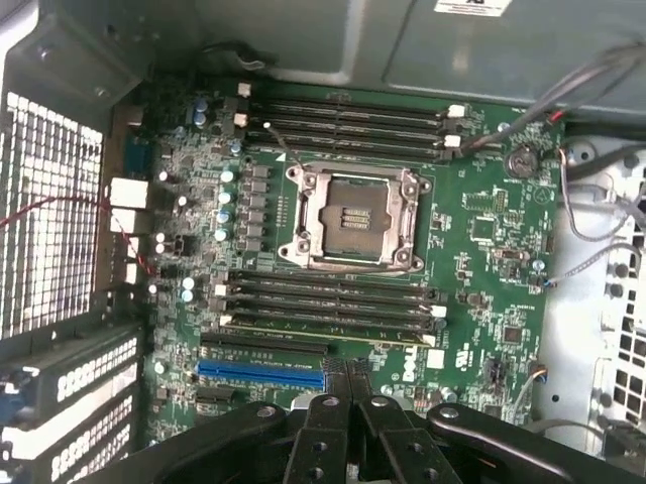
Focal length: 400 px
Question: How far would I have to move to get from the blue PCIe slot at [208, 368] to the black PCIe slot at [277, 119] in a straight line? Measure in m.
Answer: 0.184 metres.

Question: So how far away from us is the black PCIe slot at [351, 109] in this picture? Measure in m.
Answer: 0.282 metres.

